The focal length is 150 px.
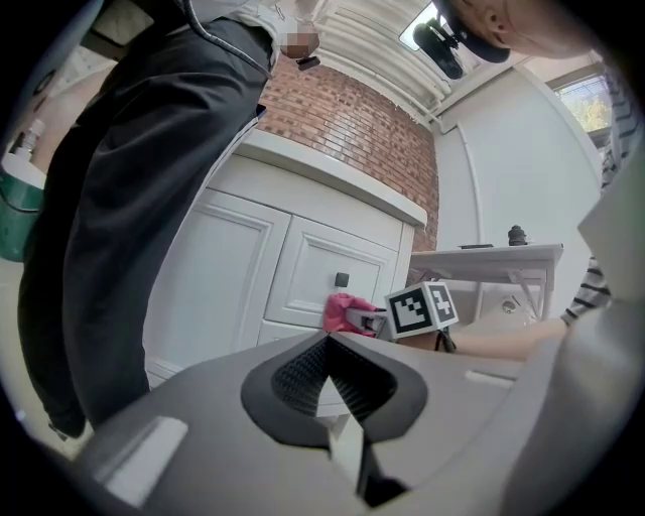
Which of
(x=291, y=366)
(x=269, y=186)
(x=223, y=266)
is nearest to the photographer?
(x=291, y=366)

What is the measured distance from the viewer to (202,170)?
6.52 inches

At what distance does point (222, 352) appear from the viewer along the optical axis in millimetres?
250

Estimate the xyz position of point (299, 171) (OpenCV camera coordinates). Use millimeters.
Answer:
(-53, -189, 313)

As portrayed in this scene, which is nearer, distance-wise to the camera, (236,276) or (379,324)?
(379,324)

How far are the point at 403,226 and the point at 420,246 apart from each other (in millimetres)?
860

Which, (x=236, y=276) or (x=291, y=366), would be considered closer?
(x=291, y=366)

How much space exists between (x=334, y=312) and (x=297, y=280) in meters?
0.105

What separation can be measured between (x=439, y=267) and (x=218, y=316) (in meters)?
0.904

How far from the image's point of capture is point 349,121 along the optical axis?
938 mm

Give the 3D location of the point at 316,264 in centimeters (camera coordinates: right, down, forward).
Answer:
(-1.4, 1.8, 32.7)

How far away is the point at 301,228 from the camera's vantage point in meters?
0.317

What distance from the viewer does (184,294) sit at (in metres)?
0.237

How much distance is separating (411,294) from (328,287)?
0.182 metres

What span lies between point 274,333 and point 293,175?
0.345 m

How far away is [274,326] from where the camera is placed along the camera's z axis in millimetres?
287

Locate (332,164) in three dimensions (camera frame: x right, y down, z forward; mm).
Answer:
(19, -204, 308)

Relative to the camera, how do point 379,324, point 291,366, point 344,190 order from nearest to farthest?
point 291,366, point 379,324, point 344,190

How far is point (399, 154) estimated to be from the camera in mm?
1071

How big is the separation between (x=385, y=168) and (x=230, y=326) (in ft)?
4.171

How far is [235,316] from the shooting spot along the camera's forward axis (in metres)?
0.266

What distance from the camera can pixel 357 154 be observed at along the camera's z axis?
93.6 cm

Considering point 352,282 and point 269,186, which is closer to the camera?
point 269,186
